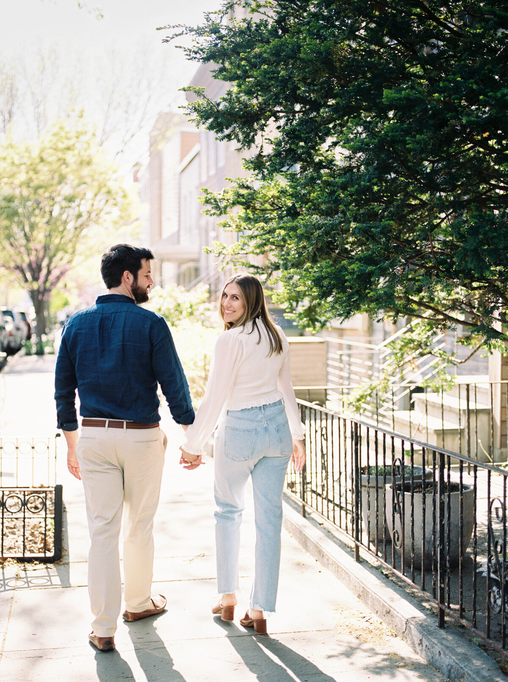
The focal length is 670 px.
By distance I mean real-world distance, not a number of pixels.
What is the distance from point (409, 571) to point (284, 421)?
5.18ft

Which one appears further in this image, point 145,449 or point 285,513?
point 285,513

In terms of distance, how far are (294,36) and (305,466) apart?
11.0ft

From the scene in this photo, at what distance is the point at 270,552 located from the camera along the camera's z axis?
12.0 feet

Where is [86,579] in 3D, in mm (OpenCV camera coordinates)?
(-1139, 1628, 4582)

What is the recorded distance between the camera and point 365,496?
4.88m

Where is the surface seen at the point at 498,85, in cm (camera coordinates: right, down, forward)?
(137, -143, 377)

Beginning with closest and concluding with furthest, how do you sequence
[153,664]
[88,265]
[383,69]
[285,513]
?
1. [153,664]
2. [383,69]
3. [285,513]
4. [88,265]

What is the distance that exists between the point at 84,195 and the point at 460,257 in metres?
27.0

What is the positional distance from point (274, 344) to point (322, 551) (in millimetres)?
1961

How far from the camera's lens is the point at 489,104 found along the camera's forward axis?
3.69 metres

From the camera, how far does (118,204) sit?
30.6m

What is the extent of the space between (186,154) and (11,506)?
3171cm

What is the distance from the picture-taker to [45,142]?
1045 inches

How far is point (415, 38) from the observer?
4.34 m

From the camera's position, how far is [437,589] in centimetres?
381

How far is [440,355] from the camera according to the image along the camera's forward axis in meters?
6.17

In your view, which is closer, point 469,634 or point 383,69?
point 469,634

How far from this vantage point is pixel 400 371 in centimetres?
886

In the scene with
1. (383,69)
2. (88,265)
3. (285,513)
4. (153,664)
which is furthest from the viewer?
(88,265)

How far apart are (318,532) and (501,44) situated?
11.9 feet

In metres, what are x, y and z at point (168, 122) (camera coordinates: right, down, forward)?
(-4.18, -10.64, 32.75)

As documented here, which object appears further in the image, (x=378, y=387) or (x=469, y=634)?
(x=378, y=387)
